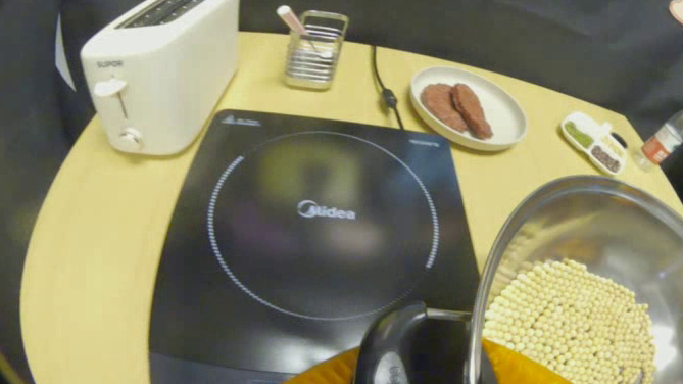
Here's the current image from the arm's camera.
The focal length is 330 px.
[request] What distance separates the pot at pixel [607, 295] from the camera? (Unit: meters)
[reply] 0.184 m.
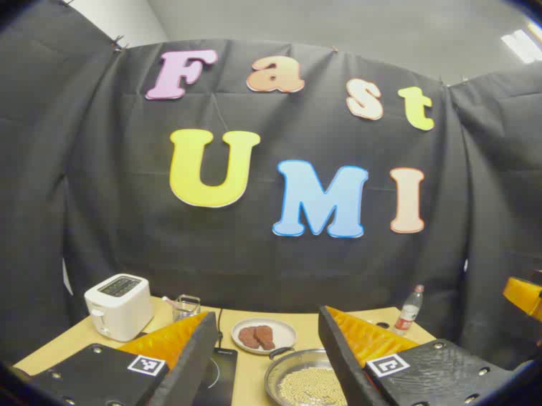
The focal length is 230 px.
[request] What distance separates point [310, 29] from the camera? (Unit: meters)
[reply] 0.915 m.
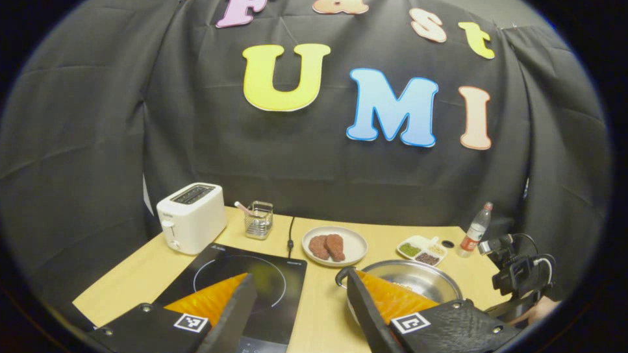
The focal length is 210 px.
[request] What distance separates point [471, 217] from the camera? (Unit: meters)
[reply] 0.832 m.
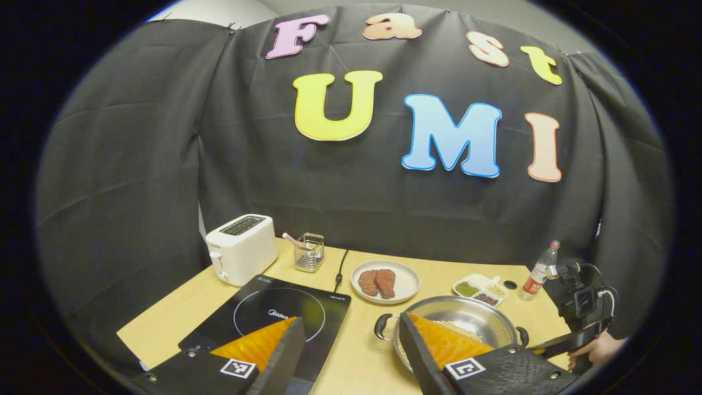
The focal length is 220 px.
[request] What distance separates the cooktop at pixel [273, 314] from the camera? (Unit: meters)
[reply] 0.392 m.
